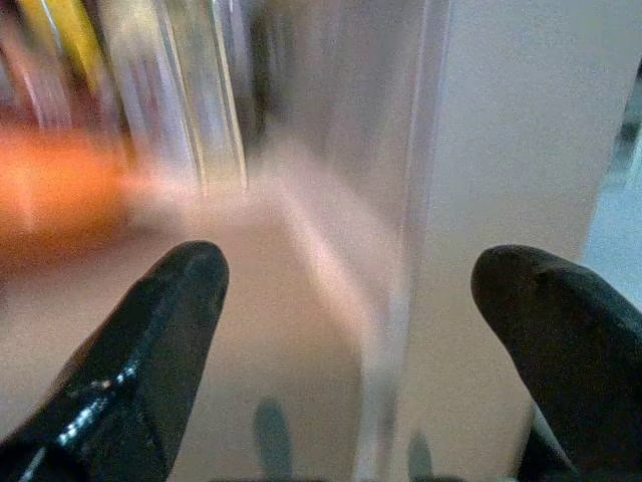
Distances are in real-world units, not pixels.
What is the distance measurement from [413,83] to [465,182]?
2.06 inches

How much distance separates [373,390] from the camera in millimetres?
211

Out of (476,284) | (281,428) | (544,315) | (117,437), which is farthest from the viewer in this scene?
(281,428)

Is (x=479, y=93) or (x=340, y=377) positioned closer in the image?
(x=479, y=93)

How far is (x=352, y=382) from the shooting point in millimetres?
207

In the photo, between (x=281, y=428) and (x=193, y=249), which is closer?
(x=193, y=249)

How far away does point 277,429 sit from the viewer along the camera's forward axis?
0.199 metres

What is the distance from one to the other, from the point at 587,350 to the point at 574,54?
0.157 meters

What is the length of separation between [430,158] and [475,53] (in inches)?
1.76

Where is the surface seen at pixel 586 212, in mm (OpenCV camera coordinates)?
(134, -13, 204)

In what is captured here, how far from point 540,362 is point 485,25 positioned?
0.137 metres

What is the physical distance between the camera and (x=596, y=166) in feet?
0.642

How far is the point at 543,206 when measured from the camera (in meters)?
0.197

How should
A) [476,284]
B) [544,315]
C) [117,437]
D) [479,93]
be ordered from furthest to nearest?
[479,93] > [476,284] > [544,315] > [117,437]

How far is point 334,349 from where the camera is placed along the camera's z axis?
8.99 inches

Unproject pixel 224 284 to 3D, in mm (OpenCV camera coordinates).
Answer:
(-24, 12, 102)

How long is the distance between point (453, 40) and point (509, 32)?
2.4cm

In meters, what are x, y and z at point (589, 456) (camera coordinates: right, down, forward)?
(0.045, 0.037, 0.068)

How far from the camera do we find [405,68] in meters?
0.195

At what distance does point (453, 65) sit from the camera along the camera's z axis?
0.164 metres

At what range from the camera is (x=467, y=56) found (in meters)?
0.163

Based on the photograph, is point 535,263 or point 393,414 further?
point 393,414

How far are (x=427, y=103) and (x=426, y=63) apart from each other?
1.7 centimetres
